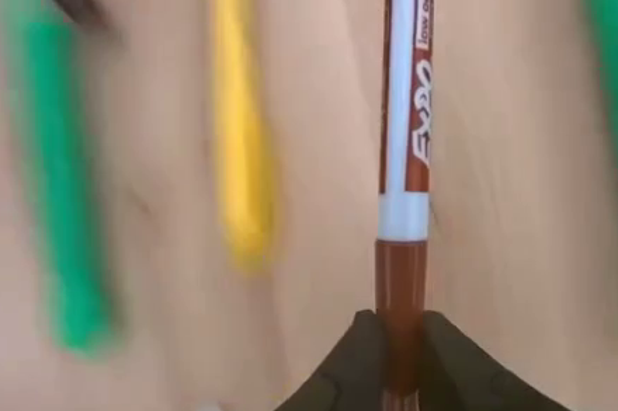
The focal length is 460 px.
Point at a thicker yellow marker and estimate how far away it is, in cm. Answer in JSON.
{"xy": [245, 149], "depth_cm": 15.1}
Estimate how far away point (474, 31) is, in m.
0.143
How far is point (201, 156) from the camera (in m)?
0.163
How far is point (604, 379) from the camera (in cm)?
14.1
